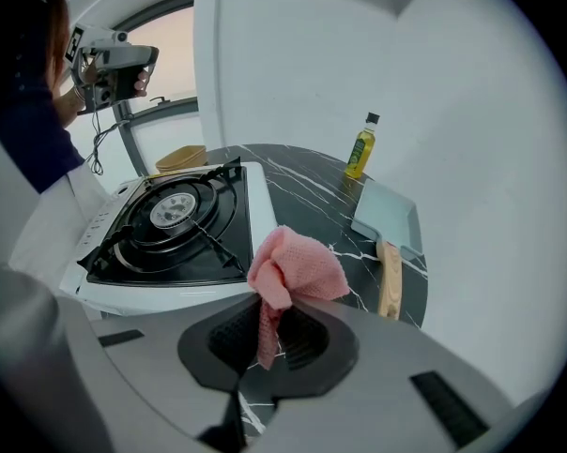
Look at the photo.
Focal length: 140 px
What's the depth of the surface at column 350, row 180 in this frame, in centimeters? 42.6 cm
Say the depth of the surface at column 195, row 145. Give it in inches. 16.3 in
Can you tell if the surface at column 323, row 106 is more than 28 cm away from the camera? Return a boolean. true
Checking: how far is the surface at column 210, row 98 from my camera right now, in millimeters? 530 mm
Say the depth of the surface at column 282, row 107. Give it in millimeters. 643 mm
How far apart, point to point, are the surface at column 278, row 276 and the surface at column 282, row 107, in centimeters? 88.2 cm
